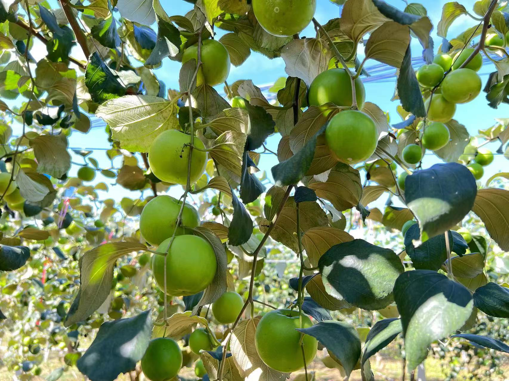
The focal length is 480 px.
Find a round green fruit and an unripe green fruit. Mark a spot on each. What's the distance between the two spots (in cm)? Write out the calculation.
Round green fruit: pixel (185, 265), depth ≈ 37.4 cm
Unripe green fruit: pixel (284, 340), depth ≈ 39.8 cm
Difference in the image plane ≈ 10.3 cm
Depth difference = 39.8 - 37.4 = 2.4 cm
Total distance = sqrt(difference in the image plane^2 + depth difference^2) = sqrt(10.3^2 + 2.4^2) = 10.6 cm
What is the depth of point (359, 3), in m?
0.38
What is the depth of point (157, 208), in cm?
41.5
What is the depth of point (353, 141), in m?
0.34
